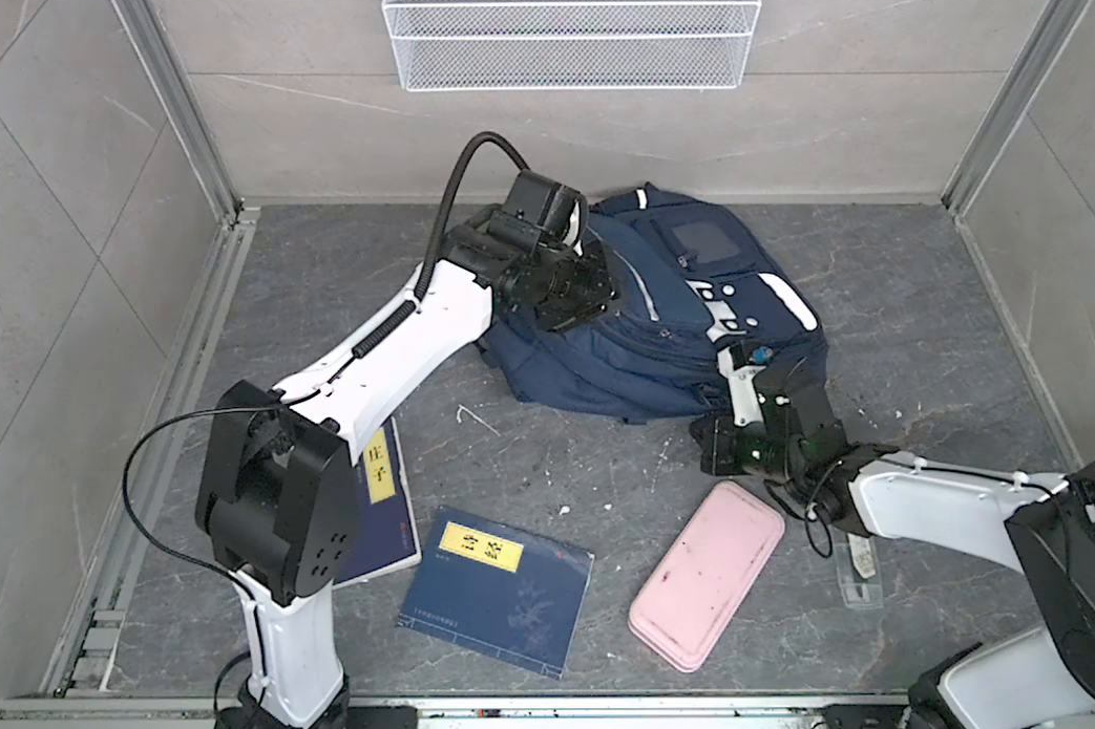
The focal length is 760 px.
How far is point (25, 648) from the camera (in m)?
0.817
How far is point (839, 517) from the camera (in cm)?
68.3
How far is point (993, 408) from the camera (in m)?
1.005
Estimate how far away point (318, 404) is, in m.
0.498
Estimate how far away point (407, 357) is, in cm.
55.2
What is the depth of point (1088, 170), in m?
0.987
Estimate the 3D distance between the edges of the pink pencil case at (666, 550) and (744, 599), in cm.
9.6
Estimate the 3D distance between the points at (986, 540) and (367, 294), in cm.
83.4
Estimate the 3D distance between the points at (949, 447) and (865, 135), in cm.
47.9
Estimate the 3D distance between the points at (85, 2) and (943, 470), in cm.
103.2
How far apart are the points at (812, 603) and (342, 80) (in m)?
0.902
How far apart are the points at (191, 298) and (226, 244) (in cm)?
10.3
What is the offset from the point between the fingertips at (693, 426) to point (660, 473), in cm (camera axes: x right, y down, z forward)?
-3.9, 5.9, 0.4
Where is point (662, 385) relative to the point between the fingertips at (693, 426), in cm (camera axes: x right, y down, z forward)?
-4.4, -5.7, -4.7
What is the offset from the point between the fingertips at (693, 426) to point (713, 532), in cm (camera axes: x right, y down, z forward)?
1.0, 10.5, -6.9
